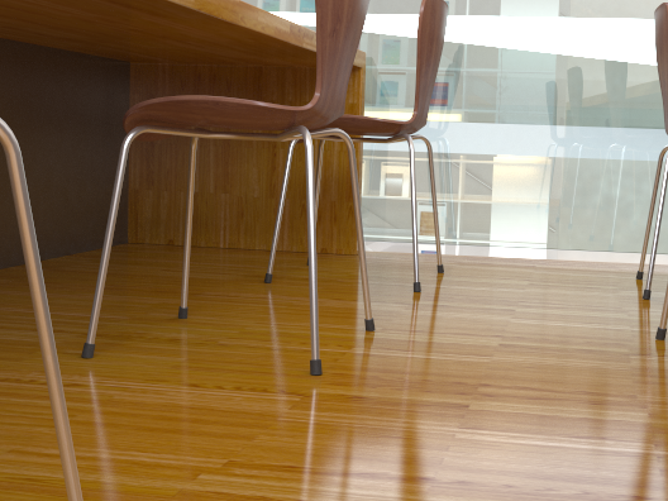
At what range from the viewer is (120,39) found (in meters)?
2.64

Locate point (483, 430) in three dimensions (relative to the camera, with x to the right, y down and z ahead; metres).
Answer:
(0.18, 0.22, 1.36)

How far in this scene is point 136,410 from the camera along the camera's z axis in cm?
142

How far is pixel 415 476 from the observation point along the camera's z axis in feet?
3.84

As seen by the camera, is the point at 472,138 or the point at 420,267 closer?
the point at 420,267

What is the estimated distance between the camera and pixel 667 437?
53.2 inches

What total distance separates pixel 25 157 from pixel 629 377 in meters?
1.76

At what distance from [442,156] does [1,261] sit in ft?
4.42

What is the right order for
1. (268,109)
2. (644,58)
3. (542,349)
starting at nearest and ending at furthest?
(268,109) < (542,349) < (644,58)

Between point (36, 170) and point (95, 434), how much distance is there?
69.1 inches

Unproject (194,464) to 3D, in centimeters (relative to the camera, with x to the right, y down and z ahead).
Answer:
(-15, 23, 119)

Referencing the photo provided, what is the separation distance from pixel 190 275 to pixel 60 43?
0.66 m

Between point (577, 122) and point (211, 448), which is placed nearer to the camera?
point (211, 448)

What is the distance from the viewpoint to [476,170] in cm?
342

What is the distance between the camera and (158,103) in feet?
5.59

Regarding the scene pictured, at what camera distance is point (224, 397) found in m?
1.50

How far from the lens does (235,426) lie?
1353 millimetres

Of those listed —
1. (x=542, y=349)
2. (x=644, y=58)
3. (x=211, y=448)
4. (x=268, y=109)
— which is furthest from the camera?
(x=644, y=58)

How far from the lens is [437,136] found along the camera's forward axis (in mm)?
3433

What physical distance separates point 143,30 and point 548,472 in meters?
1.51

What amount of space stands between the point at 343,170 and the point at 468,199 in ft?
1.32

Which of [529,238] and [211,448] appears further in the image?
[529,238]

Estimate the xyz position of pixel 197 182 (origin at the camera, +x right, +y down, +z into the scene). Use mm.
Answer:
(-414, -207, 3463)
